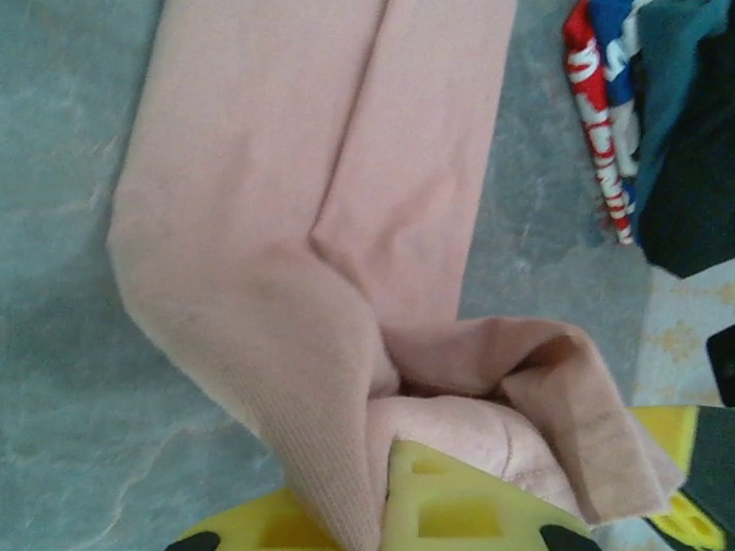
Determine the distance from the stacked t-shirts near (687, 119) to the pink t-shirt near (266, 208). 38.9 cm
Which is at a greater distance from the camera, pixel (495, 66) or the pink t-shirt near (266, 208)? Pixel (495, 66)
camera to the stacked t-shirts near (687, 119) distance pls 42.1 cm
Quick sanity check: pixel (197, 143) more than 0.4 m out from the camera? No
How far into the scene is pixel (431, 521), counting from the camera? 7.0 cm
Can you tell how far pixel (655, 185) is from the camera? 46.5 cm
